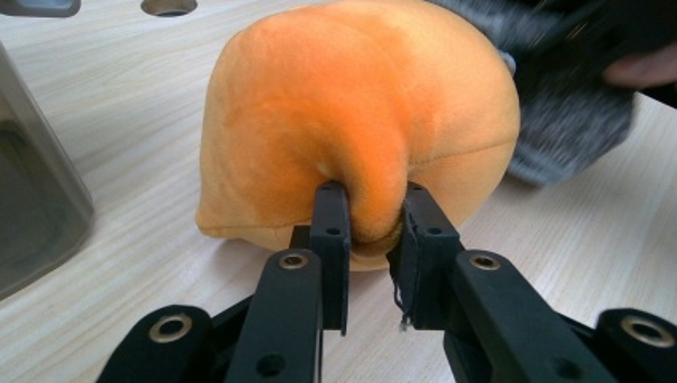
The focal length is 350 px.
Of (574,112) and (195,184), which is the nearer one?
(574,112)

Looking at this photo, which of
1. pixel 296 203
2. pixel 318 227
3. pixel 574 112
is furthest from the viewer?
pixel 574 112

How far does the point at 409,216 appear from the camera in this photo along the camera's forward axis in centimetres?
8.7

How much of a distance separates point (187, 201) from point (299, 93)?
125mm

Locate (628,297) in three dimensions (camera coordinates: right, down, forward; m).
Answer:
(0.153, 0.056, 0.182)

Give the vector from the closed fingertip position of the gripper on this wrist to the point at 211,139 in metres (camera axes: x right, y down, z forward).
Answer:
(-0.053, -0.025, 0.006)

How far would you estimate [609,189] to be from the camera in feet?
0.77

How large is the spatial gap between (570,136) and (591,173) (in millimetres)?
90

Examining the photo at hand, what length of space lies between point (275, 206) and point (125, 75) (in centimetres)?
21.0

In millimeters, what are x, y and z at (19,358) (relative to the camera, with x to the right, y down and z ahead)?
(-125, 66, 136)

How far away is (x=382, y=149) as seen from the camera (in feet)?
0.29

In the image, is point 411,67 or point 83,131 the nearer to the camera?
point 411,67

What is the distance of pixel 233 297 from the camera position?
6.28 inches

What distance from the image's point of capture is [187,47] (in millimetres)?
284

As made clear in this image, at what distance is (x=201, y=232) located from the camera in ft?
0.53

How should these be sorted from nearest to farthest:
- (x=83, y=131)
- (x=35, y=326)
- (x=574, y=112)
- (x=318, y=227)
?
(x=318, y=227), (x=35, y=326), (x=574, y=112), (x=83, y=131)

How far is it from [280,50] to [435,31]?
43mm

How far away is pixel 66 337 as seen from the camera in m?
0.14

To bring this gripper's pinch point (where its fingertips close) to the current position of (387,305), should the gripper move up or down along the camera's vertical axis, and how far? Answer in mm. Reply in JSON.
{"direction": "down", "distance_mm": 47}

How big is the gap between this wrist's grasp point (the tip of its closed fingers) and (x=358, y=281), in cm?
6.9

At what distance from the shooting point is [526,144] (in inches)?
7.34

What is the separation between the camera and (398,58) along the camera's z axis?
91mm

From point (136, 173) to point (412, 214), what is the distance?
176 mm

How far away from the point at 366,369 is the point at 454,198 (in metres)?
0.08

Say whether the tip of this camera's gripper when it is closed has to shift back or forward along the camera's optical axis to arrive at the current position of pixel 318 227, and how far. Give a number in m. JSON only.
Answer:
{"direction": "back", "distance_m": 0.035}

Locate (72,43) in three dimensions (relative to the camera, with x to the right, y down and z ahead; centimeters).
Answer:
(-21.0, -11.7, 27.1)

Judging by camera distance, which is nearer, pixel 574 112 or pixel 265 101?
pixel 265 101
